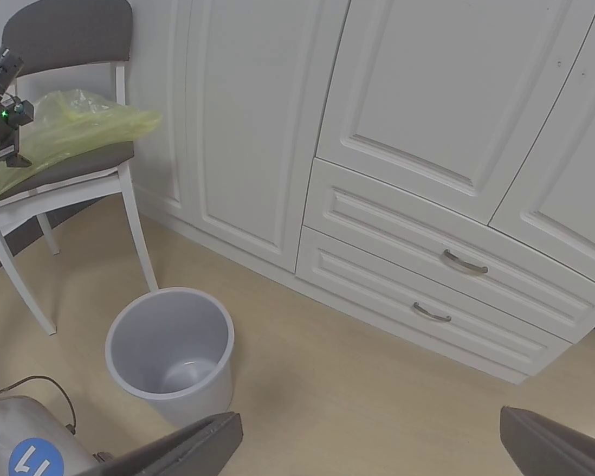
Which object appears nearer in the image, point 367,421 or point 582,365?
point 367,421

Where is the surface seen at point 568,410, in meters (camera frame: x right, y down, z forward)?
(0.882, 0.565, 0.538)

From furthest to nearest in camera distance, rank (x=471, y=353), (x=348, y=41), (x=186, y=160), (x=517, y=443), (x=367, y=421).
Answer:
1. (x=186, y=160)
2. (x=471, y=353)
3. (x=367, y=421)
4. (x=348, y=41)
5. (x=517, y=443)

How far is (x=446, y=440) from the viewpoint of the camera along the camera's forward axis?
0.516 metres

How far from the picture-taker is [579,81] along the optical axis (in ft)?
0.935

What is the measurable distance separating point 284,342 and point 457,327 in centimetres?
47.4

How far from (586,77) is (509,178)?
0.233 metres

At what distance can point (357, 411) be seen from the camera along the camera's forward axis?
23.12 inches

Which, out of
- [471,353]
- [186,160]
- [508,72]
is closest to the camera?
[508,72]

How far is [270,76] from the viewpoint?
57.7 cm

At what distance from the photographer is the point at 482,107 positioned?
0.401 meters

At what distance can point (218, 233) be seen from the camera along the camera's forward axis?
922mm

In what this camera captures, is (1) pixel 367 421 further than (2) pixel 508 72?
Yes

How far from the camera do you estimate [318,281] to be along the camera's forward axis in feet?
2.645

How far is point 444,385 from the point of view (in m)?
0.644

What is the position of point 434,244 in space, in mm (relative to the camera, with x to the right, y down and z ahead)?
(297, 9, 565)

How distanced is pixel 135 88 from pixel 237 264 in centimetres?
65.3

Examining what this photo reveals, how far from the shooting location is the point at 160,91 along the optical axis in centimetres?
75.0

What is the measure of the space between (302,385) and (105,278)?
2.325 ft

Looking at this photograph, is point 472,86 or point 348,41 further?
point 348,41

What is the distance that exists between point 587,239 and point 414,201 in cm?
38.1

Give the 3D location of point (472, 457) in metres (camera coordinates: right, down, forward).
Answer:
(0.410, 0.545, 0.472)

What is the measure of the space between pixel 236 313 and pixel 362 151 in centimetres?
55.7
